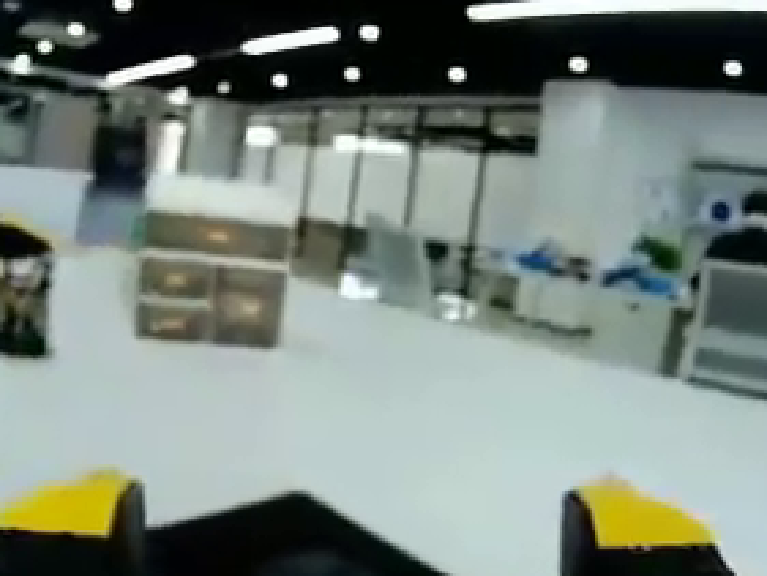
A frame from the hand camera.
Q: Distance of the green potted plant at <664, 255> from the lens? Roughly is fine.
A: 288 centimeters
